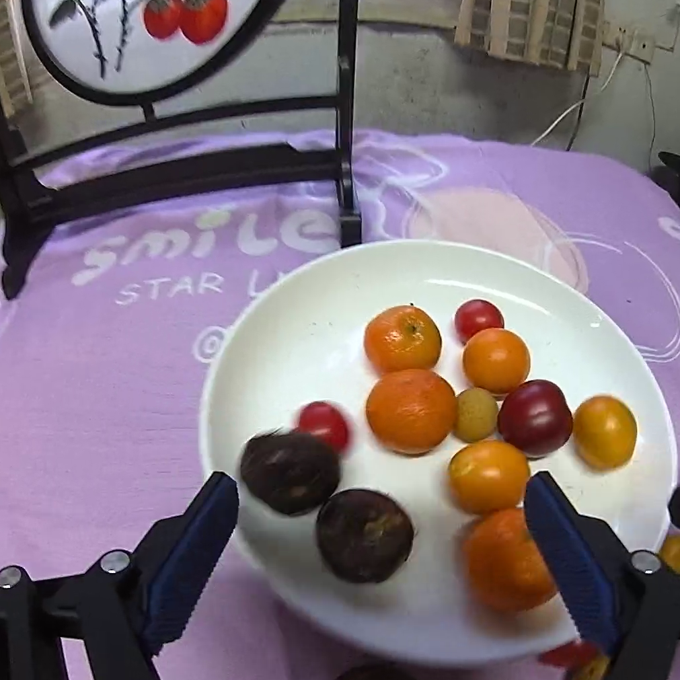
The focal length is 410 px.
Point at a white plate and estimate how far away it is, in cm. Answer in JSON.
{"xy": [294, 350], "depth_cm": 24.0}
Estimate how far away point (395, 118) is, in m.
0.87
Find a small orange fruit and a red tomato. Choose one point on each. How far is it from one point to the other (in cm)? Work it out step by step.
Small orange fruit: at (410, 407), depth ≈ 18.9 cm
Red tomato: at (473, 317), depth ≈ 24.3 cm
Difference across the image ≈ 6.5 cm
Depth difference = 24.3 - 18.9 = 5.4 cm
Total distance = √(difference across the image² + depth difference²) = √(6.5² + 5.4²) = 8.5 cm
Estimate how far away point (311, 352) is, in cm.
24.4
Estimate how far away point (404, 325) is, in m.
0.22
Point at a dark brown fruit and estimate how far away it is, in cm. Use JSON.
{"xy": [365, 532], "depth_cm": 16.0}
